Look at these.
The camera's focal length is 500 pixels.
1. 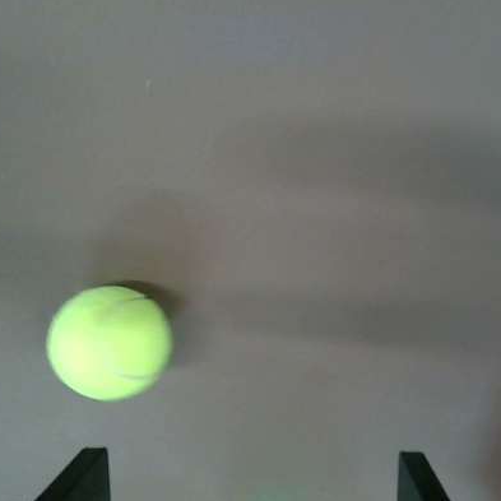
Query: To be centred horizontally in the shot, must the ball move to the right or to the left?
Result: right
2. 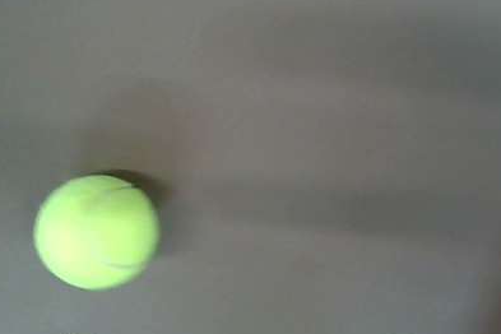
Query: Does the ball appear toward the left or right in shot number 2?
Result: left
